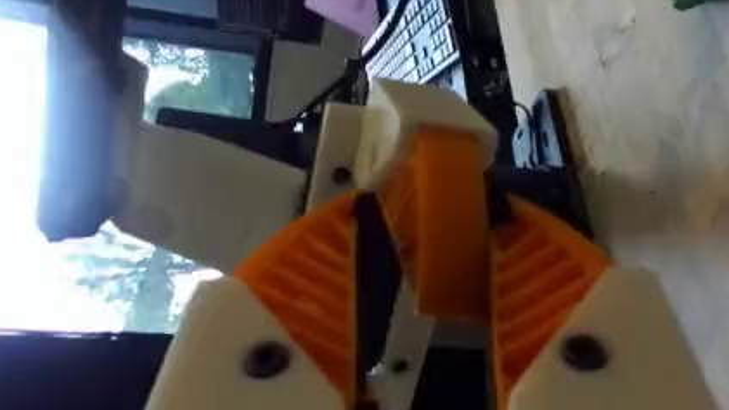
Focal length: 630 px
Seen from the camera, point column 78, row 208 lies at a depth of 28.6 centimeters.
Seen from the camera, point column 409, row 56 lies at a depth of 93.4 centimeters.
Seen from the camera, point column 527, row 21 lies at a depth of 59.7 centimeters.
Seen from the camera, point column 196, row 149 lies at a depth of 29.6 centimeters.
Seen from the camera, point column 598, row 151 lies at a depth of 43.6 centimeters.
